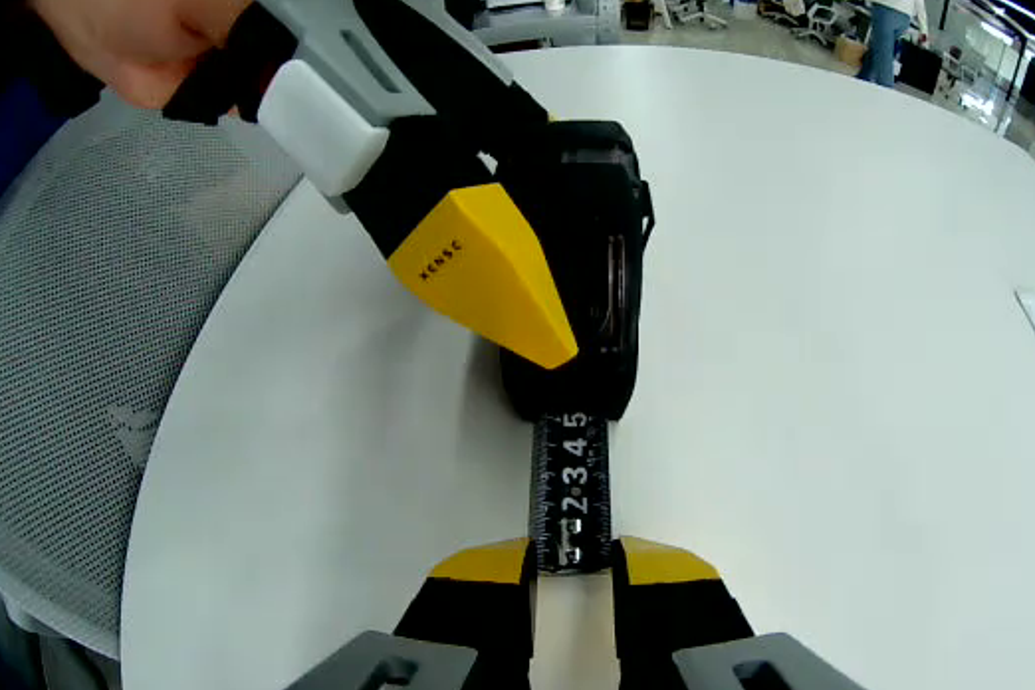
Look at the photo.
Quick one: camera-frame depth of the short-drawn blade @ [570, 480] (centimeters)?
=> approx. 11.8 cm
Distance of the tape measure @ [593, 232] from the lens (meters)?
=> approx. 0.112 m
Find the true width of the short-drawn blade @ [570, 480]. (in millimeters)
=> approx. 22 mm
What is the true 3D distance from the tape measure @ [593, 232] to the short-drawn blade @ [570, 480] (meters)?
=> approx. 0.071 m
